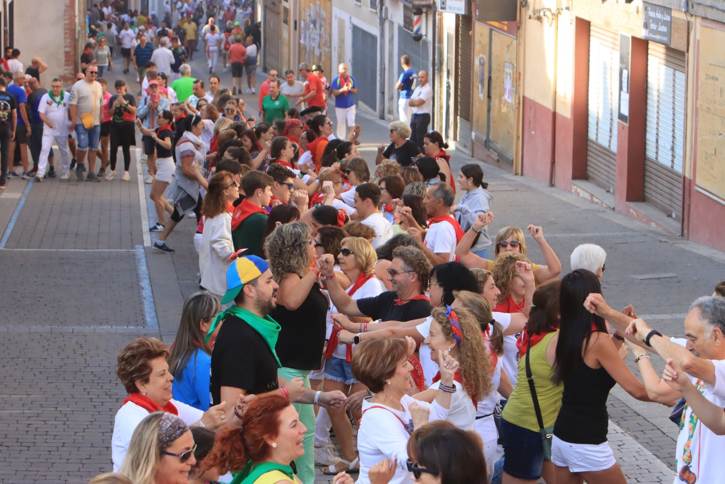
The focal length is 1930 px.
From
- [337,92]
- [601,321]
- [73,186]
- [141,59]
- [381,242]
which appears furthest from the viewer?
[141,59]

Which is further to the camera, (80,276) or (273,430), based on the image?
(80,276)

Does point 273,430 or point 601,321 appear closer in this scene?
point 273,430

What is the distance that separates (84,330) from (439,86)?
32478 mm

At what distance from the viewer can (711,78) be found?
2717cm

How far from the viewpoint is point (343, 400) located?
1069 centimetres

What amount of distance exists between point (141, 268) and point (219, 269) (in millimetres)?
7724

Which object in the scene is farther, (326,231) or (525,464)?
(326,231)

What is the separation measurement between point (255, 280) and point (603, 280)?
14653 mm

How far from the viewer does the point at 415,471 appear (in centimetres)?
720

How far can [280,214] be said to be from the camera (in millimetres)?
16641

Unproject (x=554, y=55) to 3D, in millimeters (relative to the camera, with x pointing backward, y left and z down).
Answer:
(-38969, -3890, -3775)

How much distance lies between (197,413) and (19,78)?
28.6 meters

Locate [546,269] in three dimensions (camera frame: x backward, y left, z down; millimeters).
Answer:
(-15109, -1443, 218)

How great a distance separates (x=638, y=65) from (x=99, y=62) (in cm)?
4371

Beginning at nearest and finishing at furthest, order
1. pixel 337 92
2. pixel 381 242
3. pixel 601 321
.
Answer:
pixel 601 321
pixel 381 242
pixel 337 92

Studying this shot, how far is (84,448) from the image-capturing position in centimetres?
1472

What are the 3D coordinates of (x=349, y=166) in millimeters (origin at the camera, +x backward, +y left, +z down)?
(-21703, 142, -852)

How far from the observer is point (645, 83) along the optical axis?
3281 cm

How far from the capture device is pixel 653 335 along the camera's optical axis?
9055mm

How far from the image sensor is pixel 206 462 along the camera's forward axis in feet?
27.8

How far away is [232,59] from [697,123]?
4517 cm

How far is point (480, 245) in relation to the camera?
62.4ft
